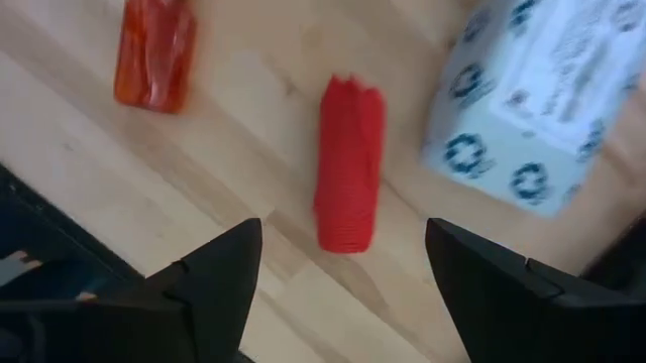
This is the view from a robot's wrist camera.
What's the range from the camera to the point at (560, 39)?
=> I'd estimate 18.6cm.
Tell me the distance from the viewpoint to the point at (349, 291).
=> 26.2cm, roughly.
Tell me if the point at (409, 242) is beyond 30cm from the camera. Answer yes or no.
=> no
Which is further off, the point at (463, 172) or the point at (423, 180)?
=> Farther: the point at (423, 180)
